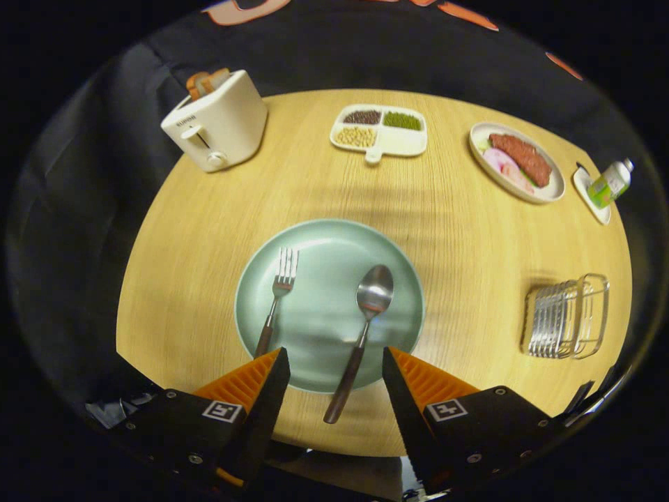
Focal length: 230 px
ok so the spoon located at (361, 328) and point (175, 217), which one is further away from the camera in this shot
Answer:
point (175, 217)
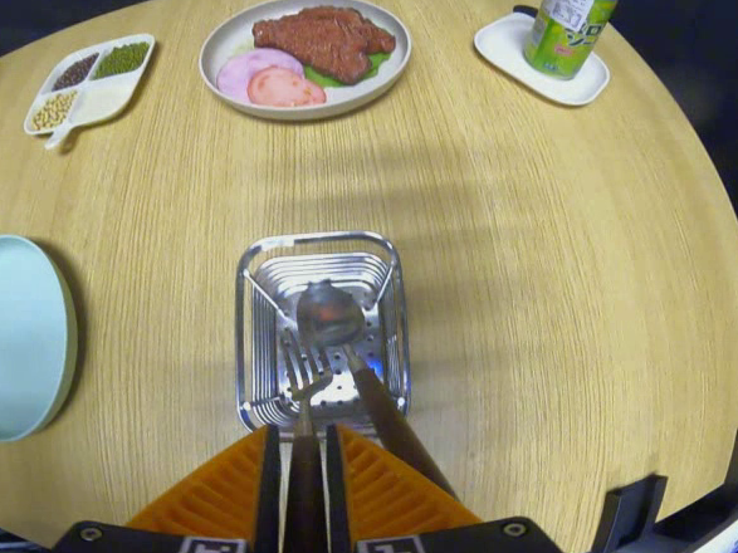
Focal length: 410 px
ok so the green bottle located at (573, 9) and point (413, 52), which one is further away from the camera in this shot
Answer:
point (413, 52)
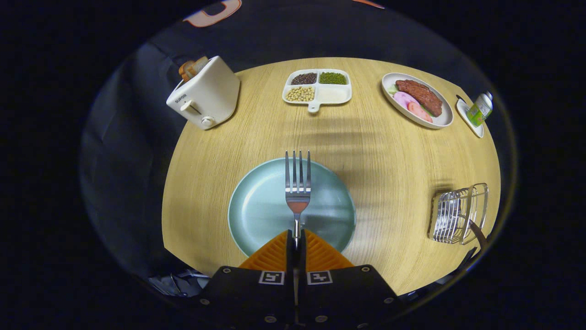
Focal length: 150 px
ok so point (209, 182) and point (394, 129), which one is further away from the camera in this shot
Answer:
point (209, 182)
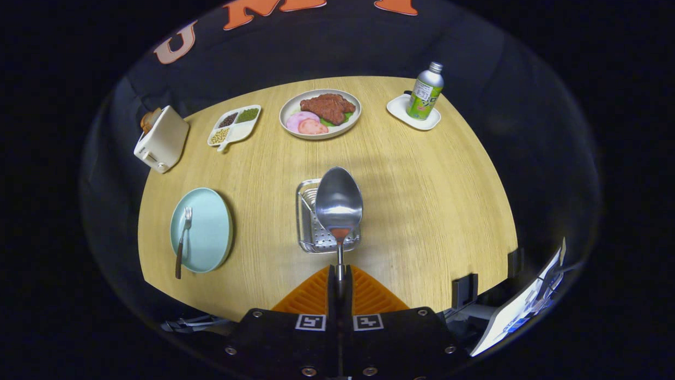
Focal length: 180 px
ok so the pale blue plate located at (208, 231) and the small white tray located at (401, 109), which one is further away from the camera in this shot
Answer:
small white tray
